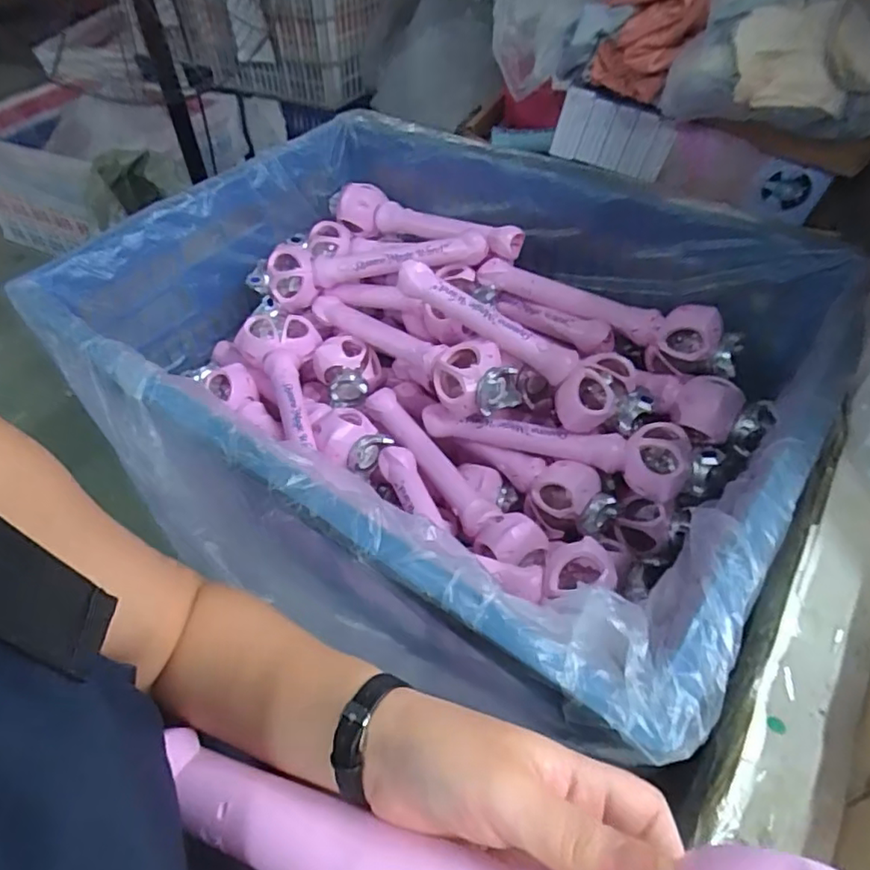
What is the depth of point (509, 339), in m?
0.729
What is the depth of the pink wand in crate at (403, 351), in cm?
84.8
